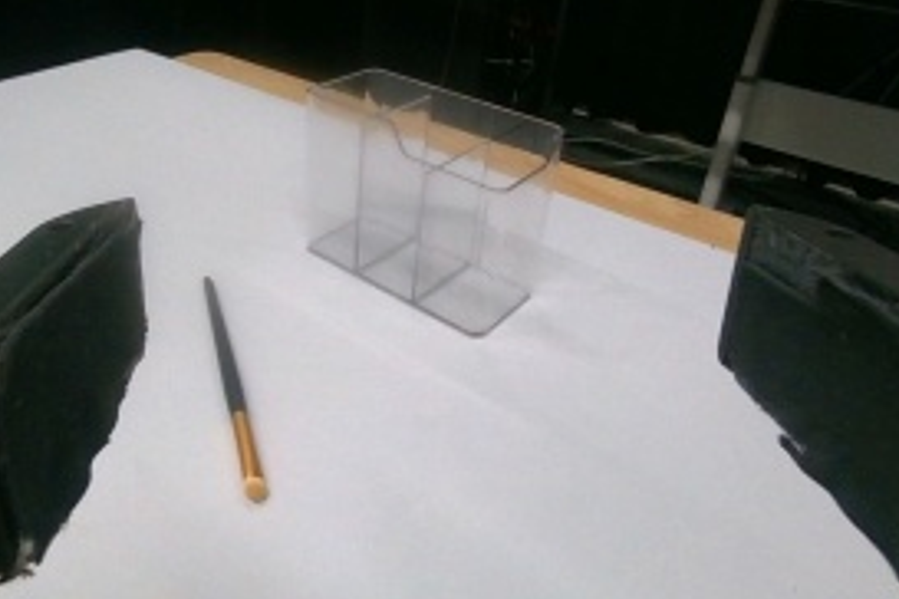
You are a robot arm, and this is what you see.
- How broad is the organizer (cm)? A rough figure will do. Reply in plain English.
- It's about 13 centimetres across.
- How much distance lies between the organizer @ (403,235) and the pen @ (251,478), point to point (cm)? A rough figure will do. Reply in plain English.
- Straight line: 15 centimetres.
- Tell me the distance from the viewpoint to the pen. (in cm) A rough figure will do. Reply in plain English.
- The depth is 28 centimetres.
